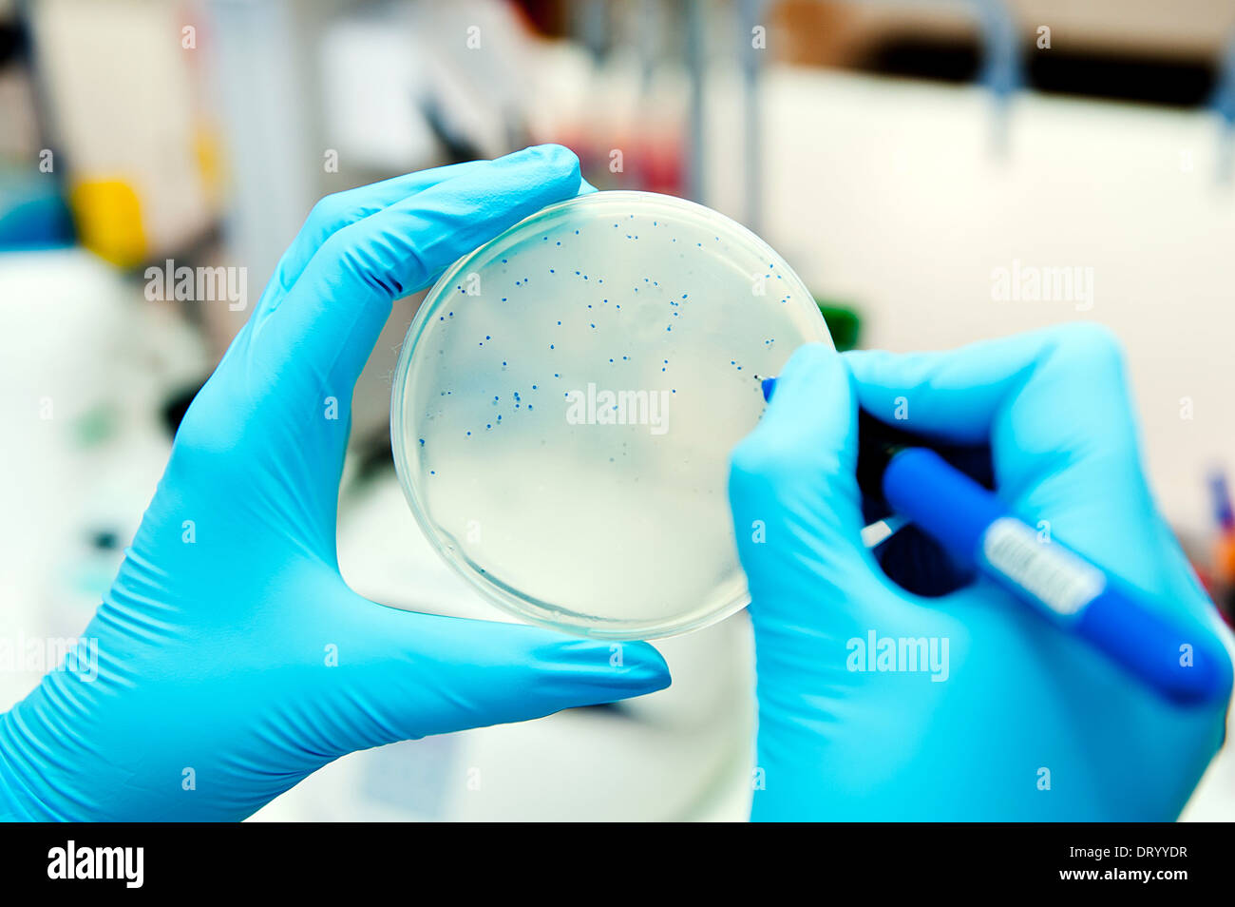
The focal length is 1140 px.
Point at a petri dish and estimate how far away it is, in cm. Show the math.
Location: (594, 411)
Endpoints: (523, 618), (665, 196)
Apparent span = √((665 − 523)² + (618 − 196)²) = 445 px
Physical span ≈ 10.0 cm
Depth = focal length × physical span / apparent span = 1140 × 10.0 / 445 = 25.6 cm
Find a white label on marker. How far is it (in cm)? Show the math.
Location: (1041, 568)
Endpoints: (986, 531), (1092, 600)
Apparent span = √((1092 − 986)² + (600 − 531)²) = 126 px
Physical span ≈ 2.3 cm
Depth = focal length × physical span / apparent span = 1140 × 2.3 / 126 = 20.8 cm
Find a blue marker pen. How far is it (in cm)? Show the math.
Location: (1049, 575)
Endpoints: (764, 382), (1219, 693)
Apparent span = √((1219 − 764)² + (693 − 382)²) = 551 px
Physical span ≈ 9.8 cm
Depth = focal length × physical span / apparent span = 1140 × 9.8 / 551 = 20.3 cm
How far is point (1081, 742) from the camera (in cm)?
23.1
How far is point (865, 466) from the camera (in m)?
0.255
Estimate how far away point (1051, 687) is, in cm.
23.1
